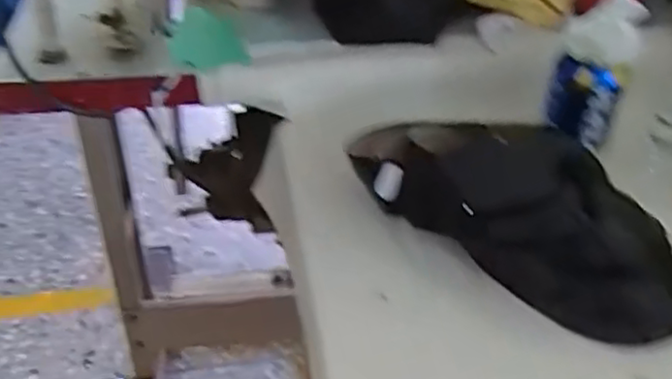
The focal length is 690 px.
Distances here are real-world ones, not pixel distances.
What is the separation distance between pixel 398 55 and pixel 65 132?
1.44 meters

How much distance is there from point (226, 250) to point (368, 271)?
1.06m

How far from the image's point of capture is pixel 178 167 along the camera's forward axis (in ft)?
2.65

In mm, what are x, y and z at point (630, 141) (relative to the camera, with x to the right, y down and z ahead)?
(283, -47, 669)

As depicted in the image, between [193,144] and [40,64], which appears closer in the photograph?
[40,64]

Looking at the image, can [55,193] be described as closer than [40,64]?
No

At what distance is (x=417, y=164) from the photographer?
55.8 cm

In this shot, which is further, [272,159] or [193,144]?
[193,144]

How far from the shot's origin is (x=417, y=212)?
1.820ft

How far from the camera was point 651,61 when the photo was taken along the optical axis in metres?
0.65

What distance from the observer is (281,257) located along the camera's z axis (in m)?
1.56

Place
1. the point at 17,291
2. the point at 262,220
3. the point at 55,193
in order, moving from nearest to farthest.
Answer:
the point at 262,220
the point at 17,291
the point at 55,193

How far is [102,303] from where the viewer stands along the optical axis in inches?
57.25

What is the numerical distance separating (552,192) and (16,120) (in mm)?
1795

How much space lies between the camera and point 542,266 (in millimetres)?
511

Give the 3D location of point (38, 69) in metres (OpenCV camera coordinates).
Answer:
(-0.292, -0.118, 0.675)

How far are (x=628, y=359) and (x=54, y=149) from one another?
174.2 centimetres

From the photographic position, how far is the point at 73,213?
5.493ft

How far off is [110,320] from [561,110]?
1099 millimetres

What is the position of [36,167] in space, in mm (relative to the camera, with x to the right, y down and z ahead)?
(-797, -59, 1831)

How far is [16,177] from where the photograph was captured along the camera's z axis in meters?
1.83

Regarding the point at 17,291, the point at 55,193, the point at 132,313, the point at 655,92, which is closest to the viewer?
the point at 655,92
